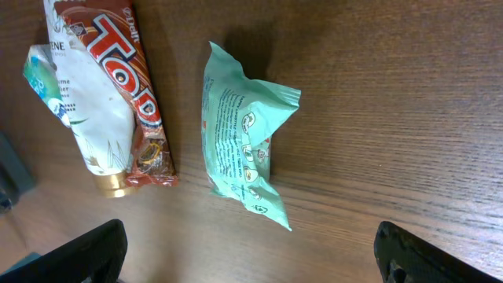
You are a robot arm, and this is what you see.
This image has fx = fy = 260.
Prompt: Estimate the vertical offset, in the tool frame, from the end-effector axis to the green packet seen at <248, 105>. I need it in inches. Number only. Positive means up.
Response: 1.3

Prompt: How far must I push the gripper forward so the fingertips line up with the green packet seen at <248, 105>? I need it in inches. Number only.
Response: 2.3

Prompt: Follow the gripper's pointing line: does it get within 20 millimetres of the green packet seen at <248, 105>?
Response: no

